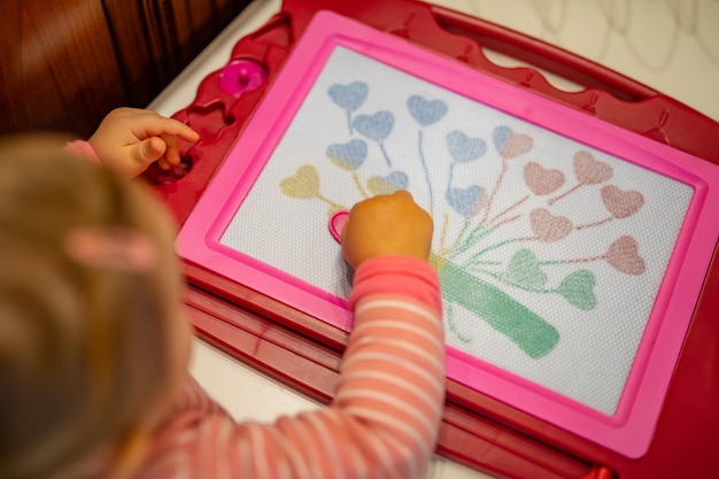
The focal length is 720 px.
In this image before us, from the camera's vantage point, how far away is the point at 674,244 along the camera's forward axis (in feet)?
1.89

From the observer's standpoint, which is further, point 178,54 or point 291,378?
point 178,54

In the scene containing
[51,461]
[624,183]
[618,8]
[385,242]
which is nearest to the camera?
[51,461]

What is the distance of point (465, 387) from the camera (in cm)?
52

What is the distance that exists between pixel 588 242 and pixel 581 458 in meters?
0.17

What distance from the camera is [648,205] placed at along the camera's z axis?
0.59m

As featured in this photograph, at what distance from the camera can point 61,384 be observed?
268 millimetres

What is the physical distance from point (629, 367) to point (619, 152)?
0.61ft

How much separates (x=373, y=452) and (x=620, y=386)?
0.21 m

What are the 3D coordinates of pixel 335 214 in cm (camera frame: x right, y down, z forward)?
(-2, -2, 57)

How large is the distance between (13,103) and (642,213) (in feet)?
1.61

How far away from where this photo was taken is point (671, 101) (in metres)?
0.64

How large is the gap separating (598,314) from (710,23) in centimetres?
35

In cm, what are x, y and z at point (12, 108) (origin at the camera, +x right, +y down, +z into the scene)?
(-25, -10, 53)

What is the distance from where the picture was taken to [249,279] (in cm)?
55

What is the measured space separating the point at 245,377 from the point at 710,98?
1.60 ft

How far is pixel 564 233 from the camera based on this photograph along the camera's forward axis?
22.7 inches

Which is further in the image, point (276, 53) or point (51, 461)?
point (276, 53)

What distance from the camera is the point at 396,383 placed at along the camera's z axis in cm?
44

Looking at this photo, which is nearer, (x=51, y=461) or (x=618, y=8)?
(x=51, y=461)

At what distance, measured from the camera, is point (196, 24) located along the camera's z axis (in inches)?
26.2

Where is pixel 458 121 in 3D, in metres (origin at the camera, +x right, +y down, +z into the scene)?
(0.09, -0.10, 0.62)

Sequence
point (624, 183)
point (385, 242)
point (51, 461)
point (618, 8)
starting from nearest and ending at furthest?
point (51, 461)
point (385, 242)
point (624, 183)
point (618, 8)
